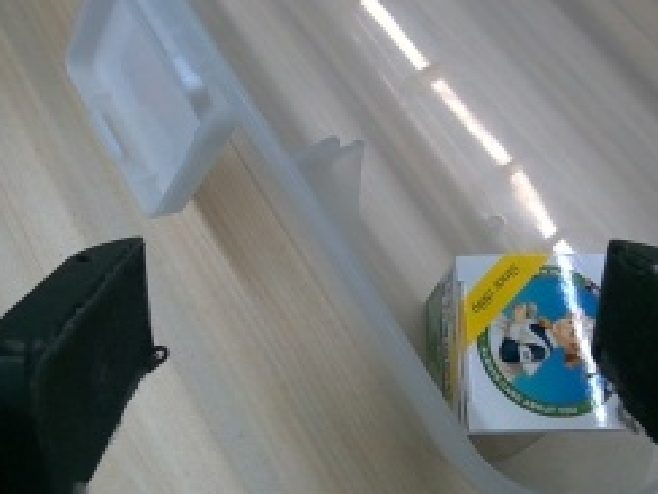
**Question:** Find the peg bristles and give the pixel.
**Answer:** not in the image

**Question:** Could you estimate how far the small white carton is from the camera?
**Answer:** 15.0cm

**Question:** Distance from pixel (157, 139) to pixel (508, 441)?
**Answer:** 15.4cm

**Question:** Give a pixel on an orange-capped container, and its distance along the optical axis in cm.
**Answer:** not found

